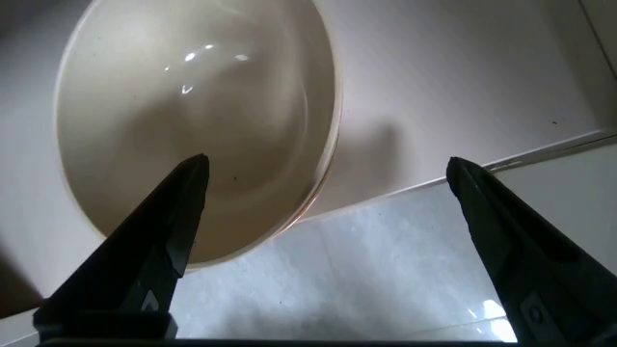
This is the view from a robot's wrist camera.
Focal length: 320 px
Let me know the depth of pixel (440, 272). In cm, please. 55.4 centimetres
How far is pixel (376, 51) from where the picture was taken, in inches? 8.1 inches
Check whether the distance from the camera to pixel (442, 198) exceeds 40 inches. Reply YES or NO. NO
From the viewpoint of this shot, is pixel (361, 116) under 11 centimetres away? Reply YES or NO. NO
